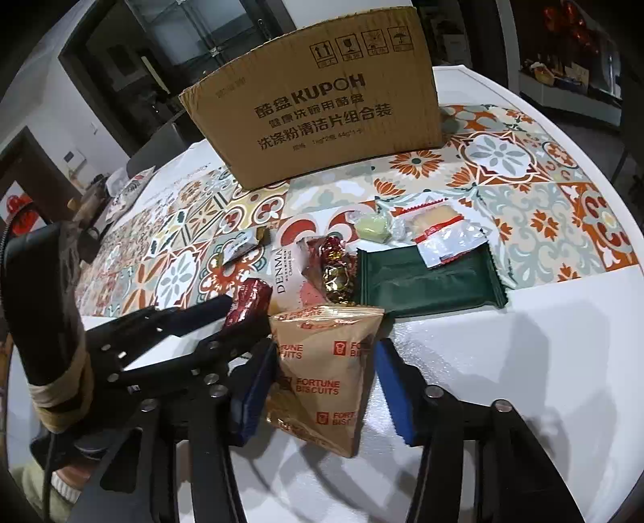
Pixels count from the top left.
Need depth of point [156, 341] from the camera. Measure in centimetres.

13.6 centimetres

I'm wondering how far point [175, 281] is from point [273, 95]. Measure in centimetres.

22.1 centimetres

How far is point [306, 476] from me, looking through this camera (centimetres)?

10.9 centimetres

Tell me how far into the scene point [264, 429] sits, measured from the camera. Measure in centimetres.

13.2 centimetres

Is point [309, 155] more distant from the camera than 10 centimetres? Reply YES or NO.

YES

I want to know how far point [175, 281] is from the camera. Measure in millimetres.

248 millimetres

